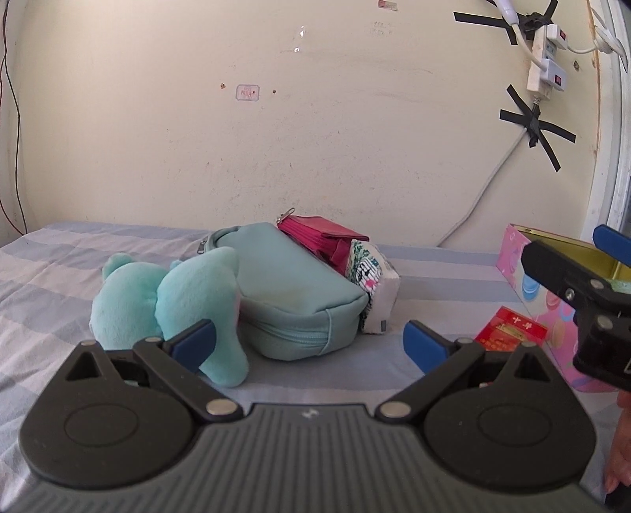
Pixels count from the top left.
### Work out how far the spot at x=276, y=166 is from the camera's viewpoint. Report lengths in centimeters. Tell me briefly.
About 40.7 cm from the camera.

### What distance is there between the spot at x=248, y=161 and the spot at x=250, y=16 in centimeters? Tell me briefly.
approx 22.3 cm

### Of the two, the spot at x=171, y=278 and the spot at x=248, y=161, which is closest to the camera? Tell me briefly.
The spot at x=171, y=278, it seems.

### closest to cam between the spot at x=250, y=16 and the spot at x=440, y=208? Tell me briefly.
Going with the spot at x=250, y=16.

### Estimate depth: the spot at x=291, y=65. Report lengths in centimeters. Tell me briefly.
34.6 cm.

